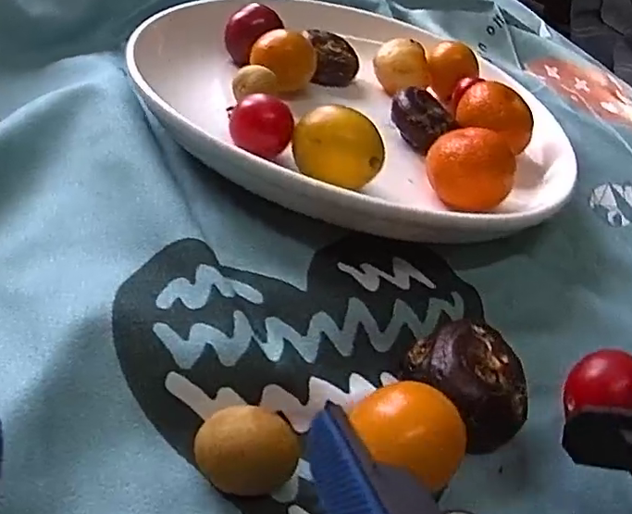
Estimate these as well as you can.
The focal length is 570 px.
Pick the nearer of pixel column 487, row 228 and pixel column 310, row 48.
Pixel column 487, row 228

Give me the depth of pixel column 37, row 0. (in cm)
Around 30.7 cm

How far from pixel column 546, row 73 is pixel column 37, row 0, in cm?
Around 43.2 cm

